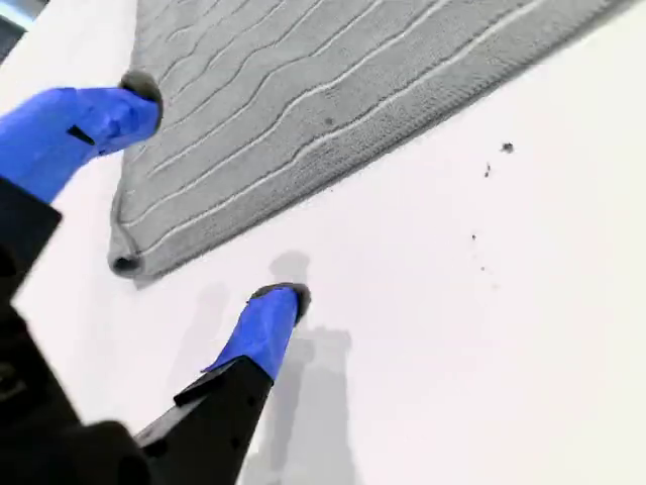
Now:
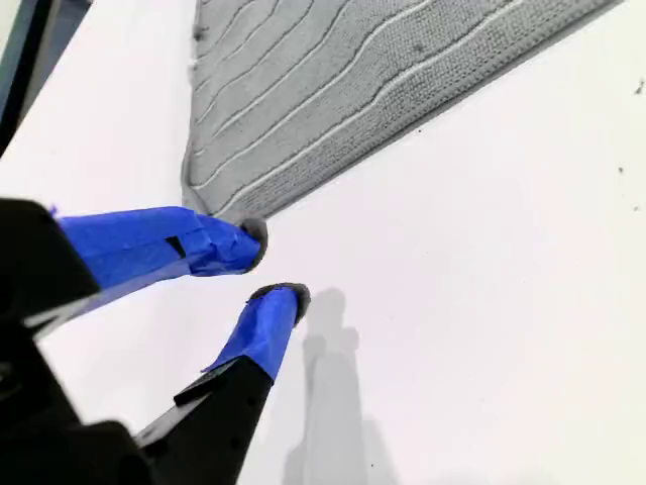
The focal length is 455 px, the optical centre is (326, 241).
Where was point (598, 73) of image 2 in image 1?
[458, 155]
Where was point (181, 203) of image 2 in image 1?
[108, 241]
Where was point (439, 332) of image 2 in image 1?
[343, 359]
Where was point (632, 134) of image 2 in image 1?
[480, 205]
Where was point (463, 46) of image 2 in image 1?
[363, 124]
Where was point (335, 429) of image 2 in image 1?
[255, 450]
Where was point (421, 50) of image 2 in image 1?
[331, 122]
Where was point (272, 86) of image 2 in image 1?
[203, 137]
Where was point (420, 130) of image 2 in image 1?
[331, 190]
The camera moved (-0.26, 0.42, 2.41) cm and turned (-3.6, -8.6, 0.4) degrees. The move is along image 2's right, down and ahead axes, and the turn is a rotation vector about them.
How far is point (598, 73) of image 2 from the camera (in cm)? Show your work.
In image 1: (458, 155)
Lens distortion: small
Corrected for the turn = (458, 155) rotated by (3.6, 8.6, -0.4) degrees = (538, 118)
Parallax in x = 538 − 598 = -60 px
Pixels from centre = 538 − 326 = 212 px
Depth = (focal length × move right − pixels from centre × move ahead) / parallax = (455 × (-0.26) − 212 × 2.41) / (-60) = (-118.3 − 510.92) / (-60) = -629.22 / (-60) = 10.5 cm
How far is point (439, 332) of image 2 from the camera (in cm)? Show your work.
In image 1: (343, 359)
Lens distortion: small
Corrected for the turn = (343, 359) rotated by (3.6, 8.6, -0.4) degrees = (412, 330)
Parallax in x = 412 − 439 = -27 px
Pixels from centre = 412 − 326 = 86 px
Depth = (focal length × move right − pixels from centre × move ahead) / parallax = (455 × (-0.26) − 86 × 2.41) / (-27) = (-118.3 − 207.26) / (-27) = -325.56 / (-27) = 12.1 cm
